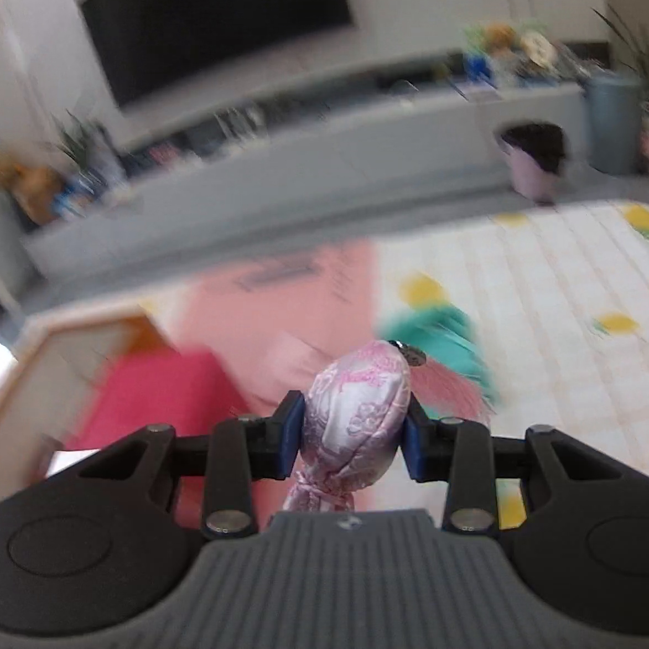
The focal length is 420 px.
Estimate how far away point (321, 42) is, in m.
1.56
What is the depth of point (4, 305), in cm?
199.5
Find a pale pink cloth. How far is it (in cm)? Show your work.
Position in the image: (356, 403)
Opposite edges: (304, 419), (398, 439)
Apparent size = √((398 - 304)² + (439 - 419)²) = 96 px
True size ≈ 3.1 cm
Depth = focal length · true size / apparent size = 420 · 3.1 / 96 = 13.6 cm
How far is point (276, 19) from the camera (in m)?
1.42
